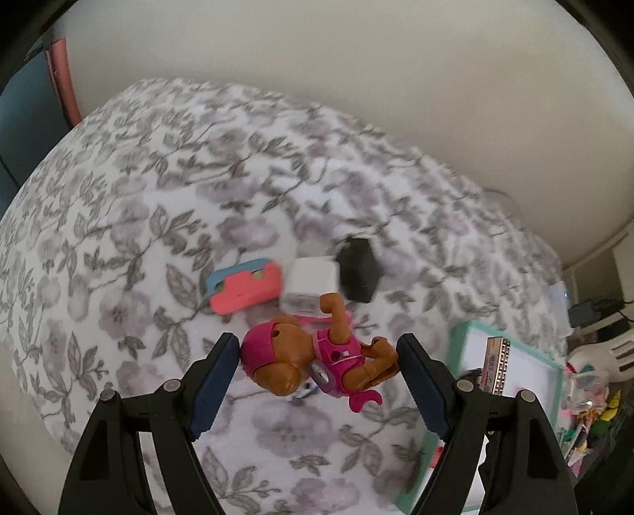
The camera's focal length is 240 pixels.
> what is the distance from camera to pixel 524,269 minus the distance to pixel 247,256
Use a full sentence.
Along the optical axis, pixel 524,269 is offset behind pixel 247,256 by 3.3 inches.
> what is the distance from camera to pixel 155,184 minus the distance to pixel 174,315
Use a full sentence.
Along the optical axis, pixel 155,184 is offset behind pixel 174,315 by 2.3 inches.
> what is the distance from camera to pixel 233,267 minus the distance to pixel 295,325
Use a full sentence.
Along the optical axis, pixel 233,267 is offset behind pixel 295,325 by 4.1 inches.
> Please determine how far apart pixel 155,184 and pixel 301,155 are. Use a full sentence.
The direct distance between pixel 155,184 and pixel 301,155 works out to 8.4 inches.
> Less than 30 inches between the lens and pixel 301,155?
Yes.
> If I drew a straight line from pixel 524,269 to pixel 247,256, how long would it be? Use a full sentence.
The estimated distance from pixel 247,256 to pixel 524,269 is 18.5 inches.
